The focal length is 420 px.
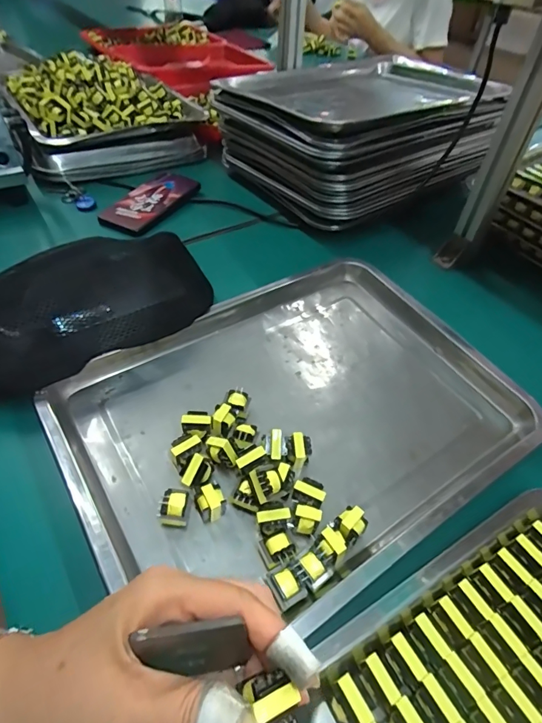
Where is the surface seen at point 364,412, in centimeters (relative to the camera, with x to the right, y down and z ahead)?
(8.8, 4.8, 40.0)

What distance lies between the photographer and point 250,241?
0.61 metres

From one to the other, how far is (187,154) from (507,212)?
527mm

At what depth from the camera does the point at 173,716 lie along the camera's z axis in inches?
6.66

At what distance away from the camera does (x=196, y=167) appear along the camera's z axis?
0.75 metres

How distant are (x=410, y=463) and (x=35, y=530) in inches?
13.19

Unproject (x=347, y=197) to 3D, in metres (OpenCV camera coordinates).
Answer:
(0.099, -0.211, 0.544)

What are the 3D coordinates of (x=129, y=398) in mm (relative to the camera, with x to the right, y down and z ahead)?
(-131, 34, 391)

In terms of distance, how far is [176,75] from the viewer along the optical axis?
1.00 meters

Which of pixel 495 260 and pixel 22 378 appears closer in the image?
pixel 22 378

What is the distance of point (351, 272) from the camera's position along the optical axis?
0.52 metres

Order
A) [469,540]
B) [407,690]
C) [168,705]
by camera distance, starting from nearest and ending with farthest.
[168,705], [407,690], [469,540]

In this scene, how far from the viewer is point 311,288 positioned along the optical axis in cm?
50.2

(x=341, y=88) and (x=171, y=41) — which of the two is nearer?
(x=341, y=88)

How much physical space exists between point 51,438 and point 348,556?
0.24m

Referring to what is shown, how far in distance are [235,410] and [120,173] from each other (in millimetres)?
535

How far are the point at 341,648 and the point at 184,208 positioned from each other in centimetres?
57.4

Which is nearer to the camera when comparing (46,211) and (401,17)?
(46,211)

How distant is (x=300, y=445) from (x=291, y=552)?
8.5 cm

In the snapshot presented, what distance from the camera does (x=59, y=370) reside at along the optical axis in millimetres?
364

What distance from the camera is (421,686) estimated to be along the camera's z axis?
24.3cm

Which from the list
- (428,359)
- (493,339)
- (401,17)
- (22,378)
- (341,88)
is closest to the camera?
(22,378)

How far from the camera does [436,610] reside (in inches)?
10.88
